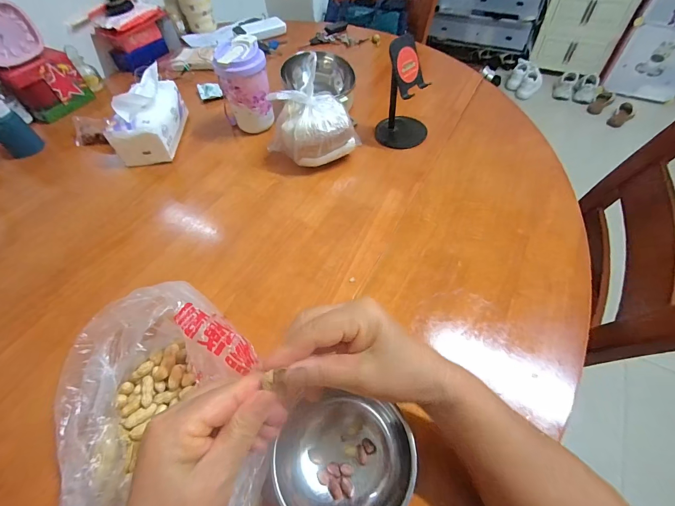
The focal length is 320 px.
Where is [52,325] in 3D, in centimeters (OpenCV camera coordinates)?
(-36.3, 9.3, 40.7)

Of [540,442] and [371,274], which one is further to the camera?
[371,274]

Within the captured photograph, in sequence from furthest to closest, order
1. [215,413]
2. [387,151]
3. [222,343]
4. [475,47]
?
[475,47] > [387,151] > [222,343] > [215,413]

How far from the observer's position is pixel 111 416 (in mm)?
310

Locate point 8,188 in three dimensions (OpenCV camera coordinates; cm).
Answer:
(-64.7, -12.7, 62.8)

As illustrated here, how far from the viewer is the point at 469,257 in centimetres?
43.8

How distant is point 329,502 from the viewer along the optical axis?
27.3 cm

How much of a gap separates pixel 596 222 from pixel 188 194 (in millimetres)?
758

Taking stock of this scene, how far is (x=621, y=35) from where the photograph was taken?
1.878 metres

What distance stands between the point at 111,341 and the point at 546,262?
53.6 cm

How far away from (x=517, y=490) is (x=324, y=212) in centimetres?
39.0

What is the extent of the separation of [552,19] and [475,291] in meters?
2.519

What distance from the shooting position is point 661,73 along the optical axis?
1.790 meters

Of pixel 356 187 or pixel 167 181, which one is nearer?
pixel 356 187

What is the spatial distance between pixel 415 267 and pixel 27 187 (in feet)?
2.490

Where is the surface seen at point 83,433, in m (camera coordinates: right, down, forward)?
(-0.238, 0.170, 0.300)

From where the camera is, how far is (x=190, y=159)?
61.5 centimetres

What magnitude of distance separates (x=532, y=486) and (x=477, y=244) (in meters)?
0.293

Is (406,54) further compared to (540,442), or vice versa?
(406,54)

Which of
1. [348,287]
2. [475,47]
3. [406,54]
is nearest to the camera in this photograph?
[348,287]

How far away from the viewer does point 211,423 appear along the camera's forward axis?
208mm

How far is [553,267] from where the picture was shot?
16.79 inches

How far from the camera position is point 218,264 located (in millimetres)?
456
